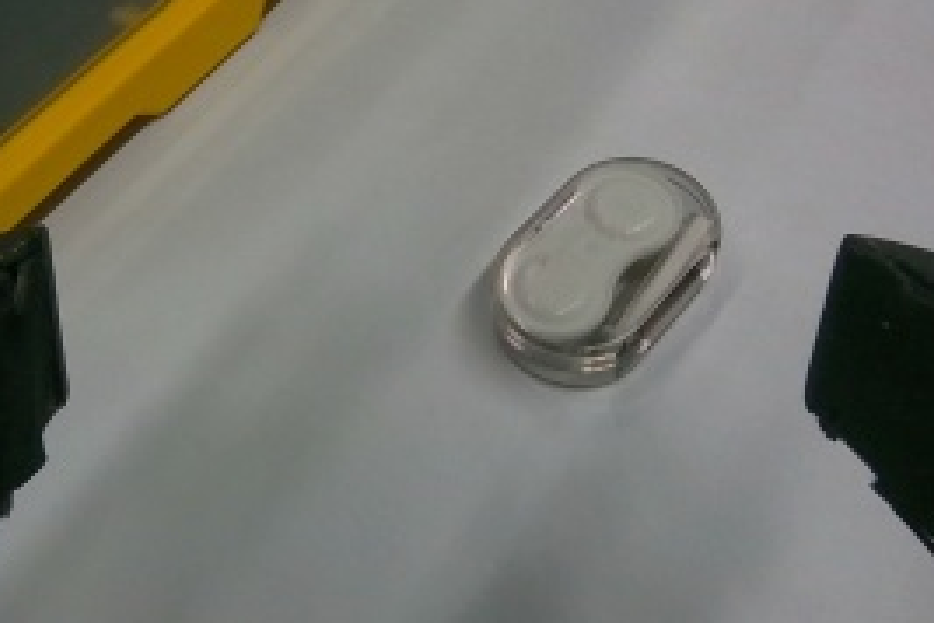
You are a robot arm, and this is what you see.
How wide is the case located at (610, 271) from the gripper's point of view?
a: 0.041 meters
b: 0.089 meters
c: 0.019 meters
a
What distance separates the case located at (610, 271) from the camera?
a: 0.183 meters
b: 0.390 meters
c: 0.267 meters
d: 0.570 meters
a
What is the true length of the case located at (610, 271), not its size in pixels?
a: 0.044 meters
b: 0.065 meters
b
